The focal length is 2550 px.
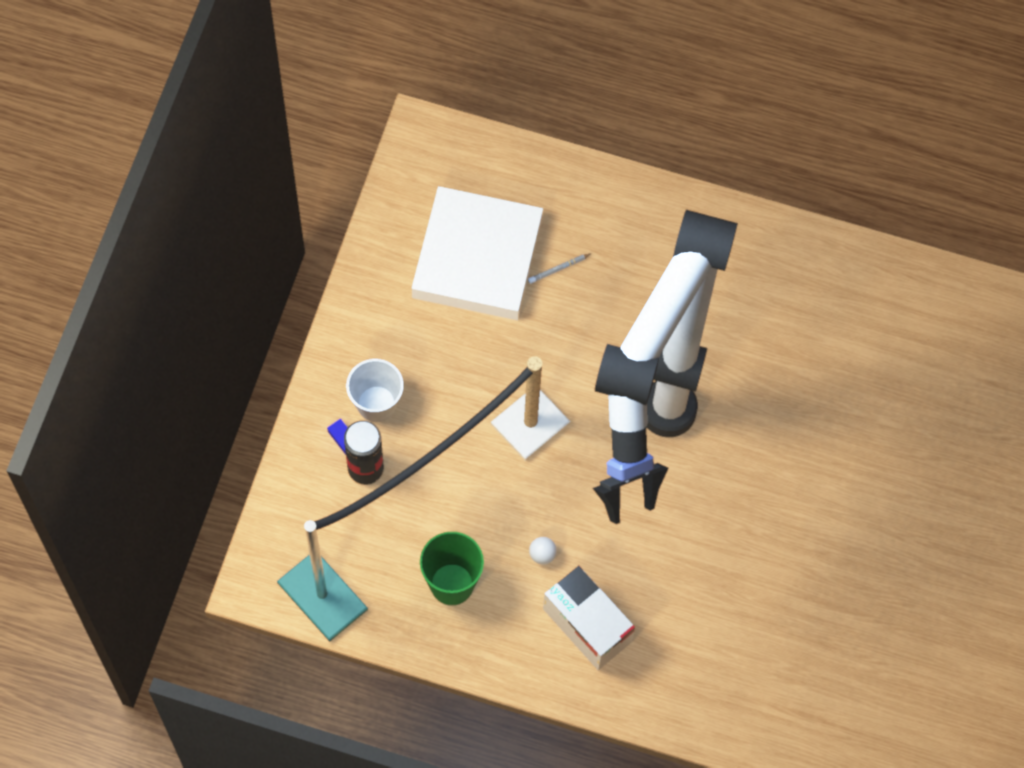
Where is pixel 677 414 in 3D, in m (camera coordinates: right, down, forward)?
(0.241, 0.044, 3.714)

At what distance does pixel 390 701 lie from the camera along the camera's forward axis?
437.5 cm

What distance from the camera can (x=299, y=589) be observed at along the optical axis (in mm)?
3640

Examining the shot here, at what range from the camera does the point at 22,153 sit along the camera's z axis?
15.566 ft

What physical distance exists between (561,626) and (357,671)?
0.852m

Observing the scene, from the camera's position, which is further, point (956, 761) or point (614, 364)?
point (956, 761)

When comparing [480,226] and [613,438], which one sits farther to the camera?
[480,226]

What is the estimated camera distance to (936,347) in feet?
12.504

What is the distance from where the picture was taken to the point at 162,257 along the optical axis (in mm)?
3642

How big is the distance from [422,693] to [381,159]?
0.996 meters

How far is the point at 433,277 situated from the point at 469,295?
0.200 feet

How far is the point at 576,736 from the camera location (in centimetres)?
435.8

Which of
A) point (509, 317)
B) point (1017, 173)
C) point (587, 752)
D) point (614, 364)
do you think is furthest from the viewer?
point (1017, 173)

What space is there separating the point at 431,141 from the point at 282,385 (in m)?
0.814

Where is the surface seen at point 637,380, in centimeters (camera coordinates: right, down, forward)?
(15.9, -0.4, 324.2)

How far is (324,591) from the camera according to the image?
3.607 metres

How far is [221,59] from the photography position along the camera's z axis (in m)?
3.642
